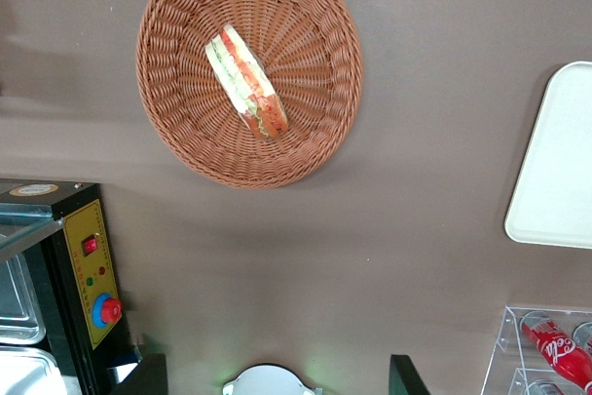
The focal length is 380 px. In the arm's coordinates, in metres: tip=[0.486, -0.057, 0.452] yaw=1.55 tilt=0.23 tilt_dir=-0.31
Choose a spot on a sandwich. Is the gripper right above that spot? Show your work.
Sandwich: at (247, 81)
Where the gripper would land: (317, 169)
Gap right in the image ≈ -0.079 m
Gap up in the image ≈ 0.116 m
Image right, in the arm's axes = (cos(yaw), sin(yaw)) = (cos(1.55), sin(1.55)) = (0.021, 1.000)
Image up, in the arm's axes = (-sin(yaw), cos(yaw)) = (-1.000, 0.021)
Move = gap right * image right + gap up * image up = -0.079 * (0.021, 1.000) + 0.116 * (-1.000, 0.021) = (-0.118, -0.077) m
Target = tip + move = (0.486, -0.057) + (-0.118, -0.077) = (0.368, -0.134) m
Length of the move = sqrt((-0.118)^2 + (-0.077)^2) = 0.141 m
Lined up (within 0.02 m)? 0.141 >= 0.02, so no
